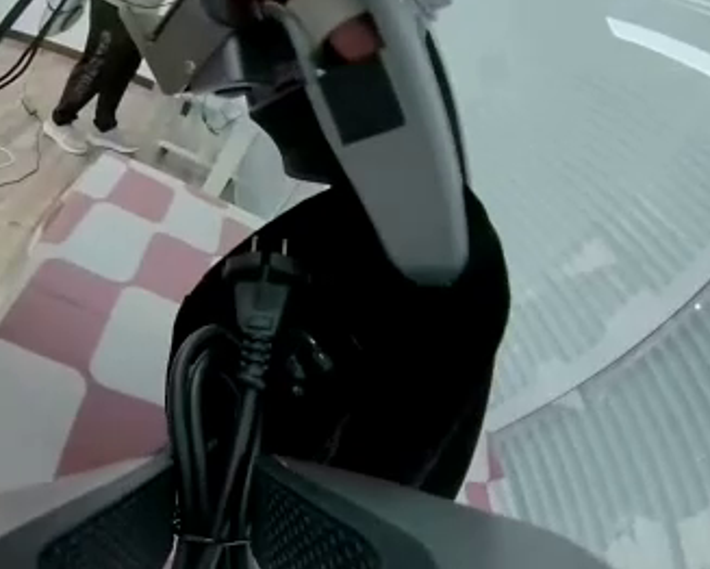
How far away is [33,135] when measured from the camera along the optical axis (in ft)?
3.489

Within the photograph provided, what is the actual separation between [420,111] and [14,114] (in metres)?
2.227

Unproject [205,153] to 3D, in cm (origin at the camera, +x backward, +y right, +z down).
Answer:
(-189.1, -90.5, -87.3)

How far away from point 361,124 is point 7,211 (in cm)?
144.5

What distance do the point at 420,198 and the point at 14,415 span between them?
21.2 cm

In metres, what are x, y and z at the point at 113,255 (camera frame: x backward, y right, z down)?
(-0.218, -0.192, -0.027)

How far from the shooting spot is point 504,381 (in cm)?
53.7

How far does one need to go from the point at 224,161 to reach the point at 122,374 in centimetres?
112.2

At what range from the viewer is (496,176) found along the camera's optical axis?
68.6 cm

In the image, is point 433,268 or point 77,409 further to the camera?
point 77,409

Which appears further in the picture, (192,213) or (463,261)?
(192,213)

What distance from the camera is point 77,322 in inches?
6.35

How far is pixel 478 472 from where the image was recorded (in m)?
0.414

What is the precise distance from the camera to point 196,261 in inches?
11.35

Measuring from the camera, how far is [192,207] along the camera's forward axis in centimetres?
34.0

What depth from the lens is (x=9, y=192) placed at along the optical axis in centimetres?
80.4

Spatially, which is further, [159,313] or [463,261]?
[159,313]

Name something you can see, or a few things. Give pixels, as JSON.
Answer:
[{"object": "folded cord", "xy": [222, 402]}]
